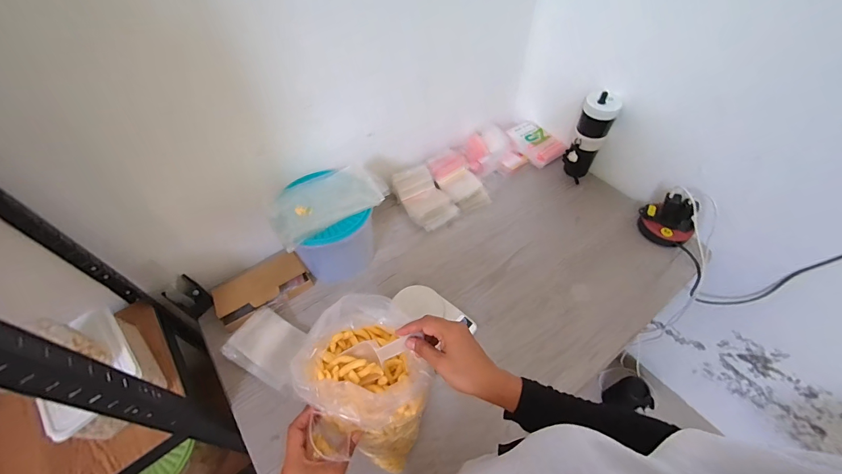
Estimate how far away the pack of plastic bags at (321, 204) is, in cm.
75.7
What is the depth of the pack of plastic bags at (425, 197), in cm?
96.8
